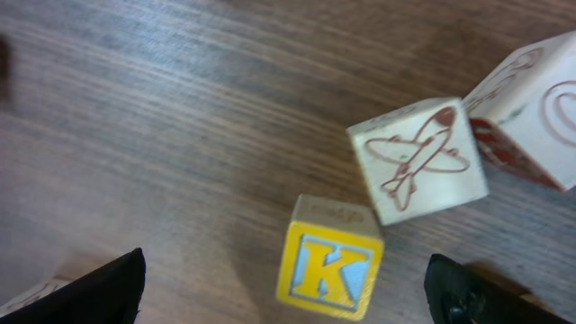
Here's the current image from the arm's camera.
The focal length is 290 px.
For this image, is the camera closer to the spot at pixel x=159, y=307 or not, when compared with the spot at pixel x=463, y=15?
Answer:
no
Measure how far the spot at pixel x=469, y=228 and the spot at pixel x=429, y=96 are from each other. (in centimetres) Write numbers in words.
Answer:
five centimetres
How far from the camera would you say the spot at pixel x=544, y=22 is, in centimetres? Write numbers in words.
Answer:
ten centimetres
